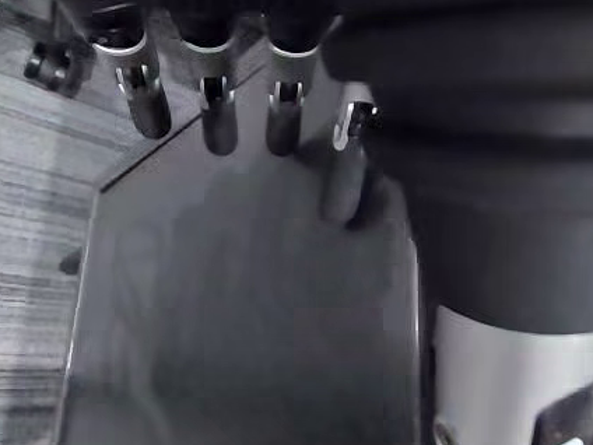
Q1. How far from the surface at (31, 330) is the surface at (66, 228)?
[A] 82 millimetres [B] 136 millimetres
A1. [B] 136 millimetres

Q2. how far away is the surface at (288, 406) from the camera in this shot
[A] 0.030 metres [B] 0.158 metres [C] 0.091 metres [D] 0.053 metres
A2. [B] 0.158 metres

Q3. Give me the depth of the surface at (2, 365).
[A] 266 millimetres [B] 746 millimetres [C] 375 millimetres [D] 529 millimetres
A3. [D] 529 millimetres

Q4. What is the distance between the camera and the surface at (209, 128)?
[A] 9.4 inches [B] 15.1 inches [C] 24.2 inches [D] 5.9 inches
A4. [D] 5.9 inches

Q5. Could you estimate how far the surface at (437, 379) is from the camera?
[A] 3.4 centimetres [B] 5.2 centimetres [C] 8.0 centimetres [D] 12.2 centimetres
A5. [C] 8.0 centimetres

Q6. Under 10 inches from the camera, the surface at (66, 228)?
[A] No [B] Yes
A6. [A] No

